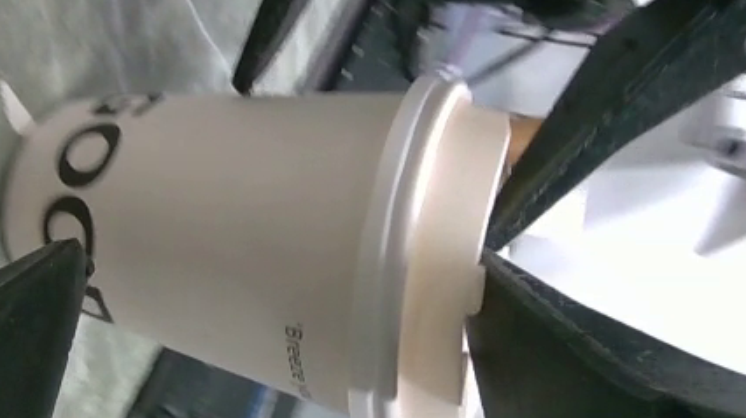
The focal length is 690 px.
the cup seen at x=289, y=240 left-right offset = right by 0.004 metres
